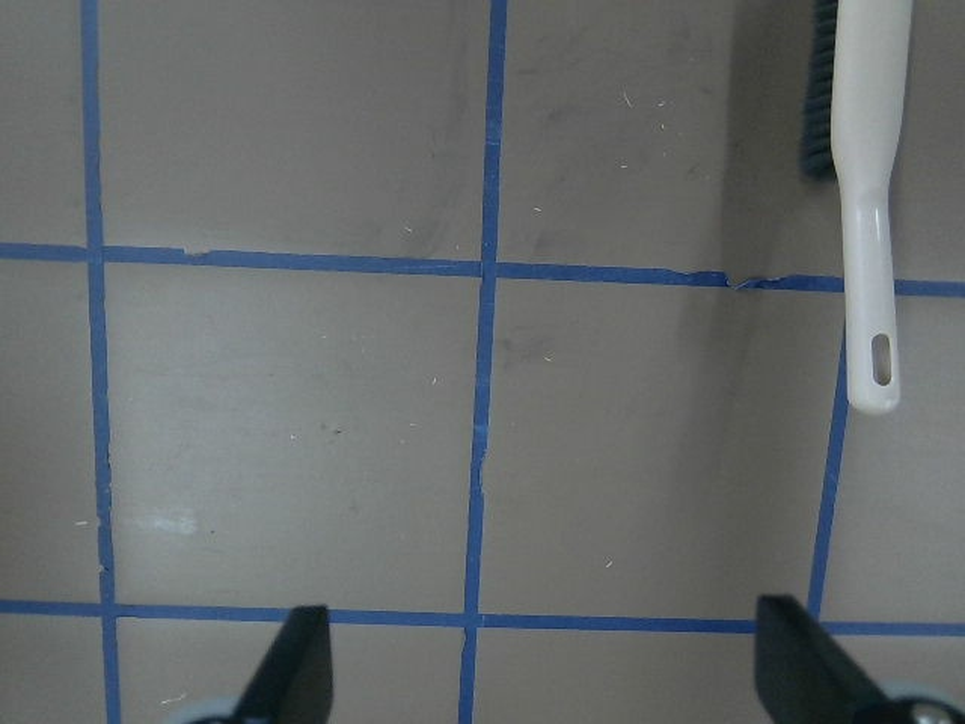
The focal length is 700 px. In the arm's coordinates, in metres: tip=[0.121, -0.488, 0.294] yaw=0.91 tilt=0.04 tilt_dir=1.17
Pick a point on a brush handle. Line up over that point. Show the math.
Brush handle: pixel (872, 33)
Where the gripper would land: (491, 410)
Gap right in the image ≈ 0.207 m
Gap up in the image ≈ 0.211 m
Image right, in the arm's axes = (cos(yaw), sin(yaw)) = (cos(0.91), sin(0.91)) = (0.614, 0.790)
Image up, in the arm's axes = (-sin(yaw), cos(yaw)) = (-0.790, 0.614)
Move = gap right · image right + gap up · image up = 0.207 · (0.614, 0.790) + 0.211 · (-0.790, 0.614) = (-0.040, 0.293) m
New position = tip + move = (0.121, -0.488) + (-0.040, 0.293) = (0.081, -0.195) m
Distance to move = √((-0.040)² + 0.293²) = 0.296 m
Lined up to begin with (within 0.02 m)? 0.296 ≥ 0.02, so no
